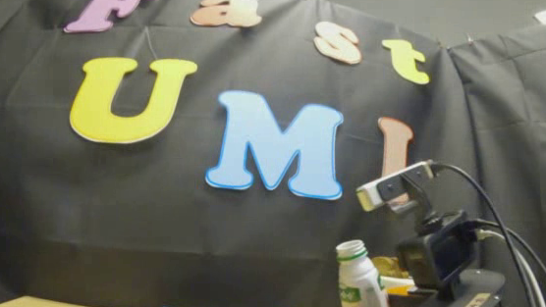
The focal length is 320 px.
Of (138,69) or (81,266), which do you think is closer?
(81,266)

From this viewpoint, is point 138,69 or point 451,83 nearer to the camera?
point 138,69

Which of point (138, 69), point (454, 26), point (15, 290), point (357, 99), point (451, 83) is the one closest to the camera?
point (15, 290)

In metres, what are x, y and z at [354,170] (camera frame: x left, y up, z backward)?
(-0.242, -0.050, -0.926)

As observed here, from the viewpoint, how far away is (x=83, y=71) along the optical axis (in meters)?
0.87

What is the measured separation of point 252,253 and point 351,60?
0.85 metres

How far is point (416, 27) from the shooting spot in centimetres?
141.4

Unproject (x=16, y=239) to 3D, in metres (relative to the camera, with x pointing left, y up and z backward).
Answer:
(0.722, -0.206, -0.634)

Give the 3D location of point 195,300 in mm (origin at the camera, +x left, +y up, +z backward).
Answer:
(200, -410, -688)

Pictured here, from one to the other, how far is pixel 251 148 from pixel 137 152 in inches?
12.32

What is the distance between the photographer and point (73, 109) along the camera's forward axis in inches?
31.93

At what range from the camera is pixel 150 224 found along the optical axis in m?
0.74

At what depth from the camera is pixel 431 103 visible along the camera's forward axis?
112.9 cm

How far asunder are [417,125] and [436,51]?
0.57m

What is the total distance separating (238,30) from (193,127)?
479 mm

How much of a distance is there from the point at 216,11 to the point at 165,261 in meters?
1.02

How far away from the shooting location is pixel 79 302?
0.62 meters

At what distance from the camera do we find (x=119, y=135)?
806mm

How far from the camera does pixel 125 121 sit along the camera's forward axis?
82.6 centimetres

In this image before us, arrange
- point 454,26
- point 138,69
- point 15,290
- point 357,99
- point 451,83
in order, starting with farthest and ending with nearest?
point 454,26 → point 451,83 → point 357,99 → point 138,69 → point 15,290

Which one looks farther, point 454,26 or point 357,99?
point 454,26

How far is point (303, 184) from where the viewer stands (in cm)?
86.4

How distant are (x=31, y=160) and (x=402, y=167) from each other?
3.755 feet
